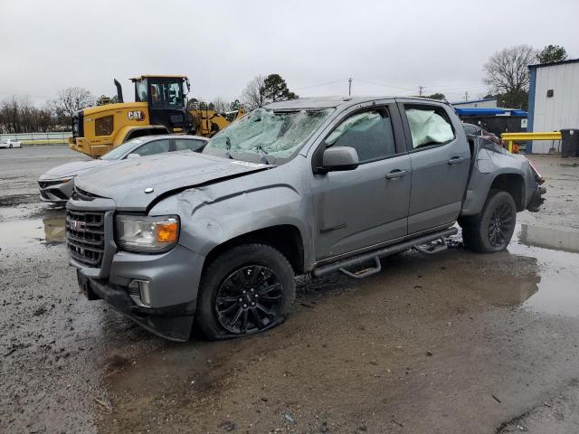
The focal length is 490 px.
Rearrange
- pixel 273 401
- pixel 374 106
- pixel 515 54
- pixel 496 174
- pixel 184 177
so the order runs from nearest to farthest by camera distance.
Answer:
pixel 273 401, pixel 184 177, pixel 374 106, pixel 496 174, pixel 515 54

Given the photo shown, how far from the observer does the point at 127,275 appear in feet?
11.0

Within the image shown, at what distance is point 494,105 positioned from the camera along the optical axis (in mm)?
54156

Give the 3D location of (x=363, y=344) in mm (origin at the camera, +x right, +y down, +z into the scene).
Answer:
(570, 989, 3750)

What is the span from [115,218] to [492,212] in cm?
446

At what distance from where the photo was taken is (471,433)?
2.68 m

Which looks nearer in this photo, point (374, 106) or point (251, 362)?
point (251, 362)

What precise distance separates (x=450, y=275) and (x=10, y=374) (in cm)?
431

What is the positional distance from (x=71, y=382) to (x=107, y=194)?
1.30 m

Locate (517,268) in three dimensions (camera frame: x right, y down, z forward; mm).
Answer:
(2640, 603, 5629)

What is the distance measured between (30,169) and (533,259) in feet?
67.7

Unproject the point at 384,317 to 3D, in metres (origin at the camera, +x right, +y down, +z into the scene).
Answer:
(0.84, 0.89, 4.29)

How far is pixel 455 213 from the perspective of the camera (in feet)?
17.9

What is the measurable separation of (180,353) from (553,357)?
2730 millimetres

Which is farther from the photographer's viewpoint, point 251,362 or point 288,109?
point 288,109

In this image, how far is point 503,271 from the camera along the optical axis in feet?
18.2

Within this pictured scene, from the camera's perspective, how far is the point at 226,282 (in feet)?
11.9

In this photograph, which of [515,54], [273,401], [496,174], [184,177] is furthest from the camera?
[515,54]

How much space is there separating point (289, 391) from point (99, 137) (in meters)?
14.6

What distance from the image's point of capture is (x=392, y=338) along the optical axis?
3.86 meters

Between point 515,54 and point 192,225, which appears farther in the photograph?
point 515,54

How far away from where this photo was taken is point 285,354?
3.59 metres

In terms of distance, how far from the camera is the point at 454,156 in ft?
17.2
